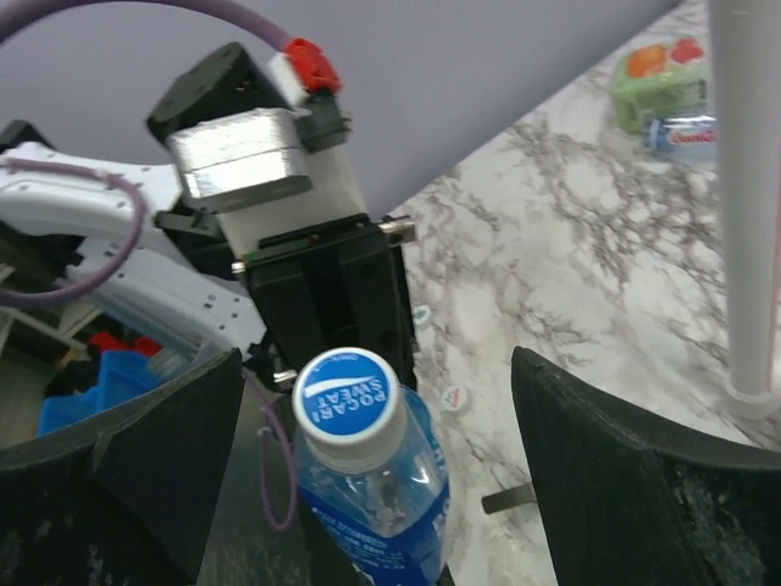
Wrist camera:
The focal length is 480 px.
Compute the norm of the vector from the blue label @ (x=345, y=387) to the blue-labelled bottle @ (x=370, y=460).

2.2 centimetres

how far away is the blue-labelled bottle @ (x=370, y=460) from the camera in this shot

13.5 centimetres

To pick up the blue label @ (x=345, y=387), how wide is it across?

2.4 centimetres

